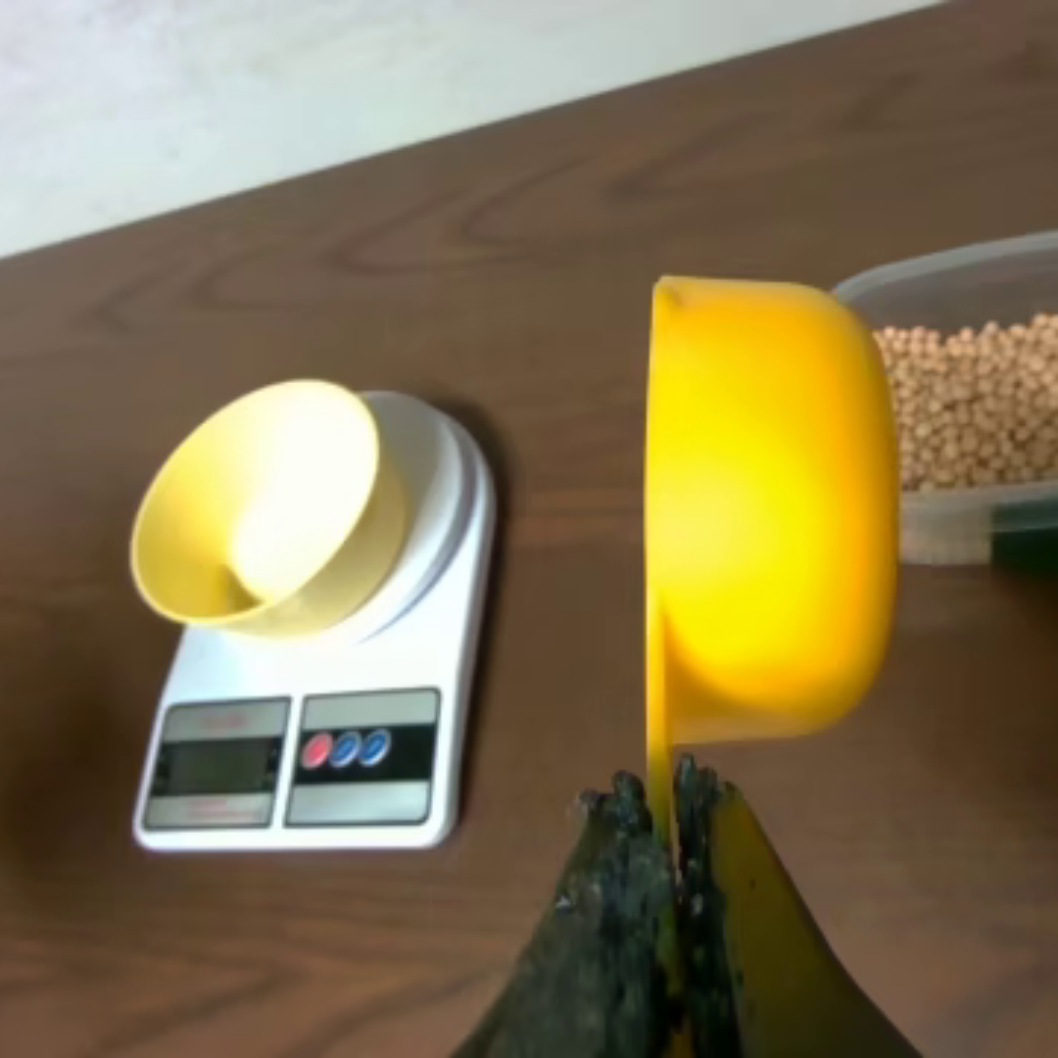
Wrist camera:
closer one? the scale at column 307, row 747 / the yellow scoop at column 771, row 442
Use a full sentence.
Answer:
Looking at the scale at column 307, row 747 and the yellow scoop at column 771, row 442, the camera sits closer to the yellow scoop.
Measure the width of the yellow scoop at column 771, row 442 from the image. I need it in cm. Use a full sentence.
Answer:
The yellow scoop at column 771, row 442 is roughly 2.7 cm across.
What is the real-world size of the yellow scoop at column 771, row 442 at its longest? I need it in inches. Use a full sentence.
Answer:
Along its longest axis, the yellow scoop at column 771, row 442 measures 2.1 in.
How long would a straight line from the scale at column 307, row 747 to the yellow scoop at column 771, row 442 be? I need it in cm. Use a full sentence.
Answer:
From the scale at column 307, row 747 to the yellow scoop at column 771, row 442 it is 35.3 cm.
